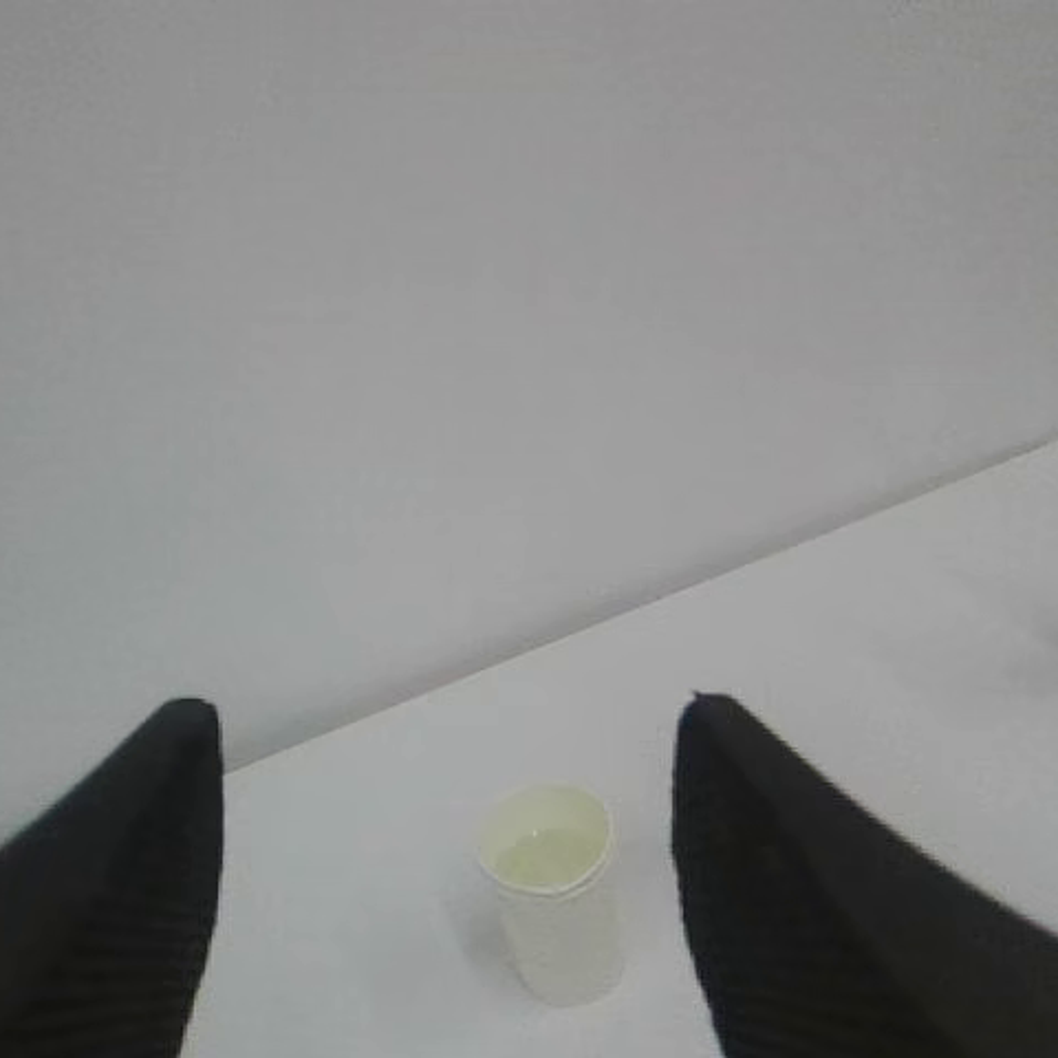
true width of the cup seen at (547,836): 51 millimeters.
